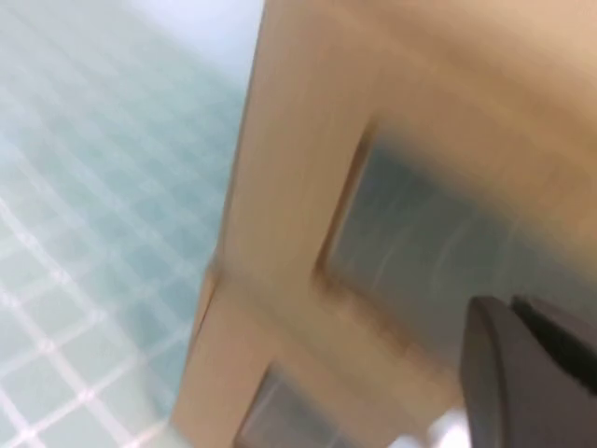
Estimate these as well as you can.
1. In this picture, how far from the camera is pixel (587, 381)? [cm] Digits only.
8.1
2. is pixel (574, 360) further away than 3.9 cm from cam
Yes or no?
yes
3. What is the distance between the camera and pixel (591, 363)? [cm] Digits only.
8.5
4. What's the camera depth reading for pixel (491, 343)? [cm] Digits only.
9.2
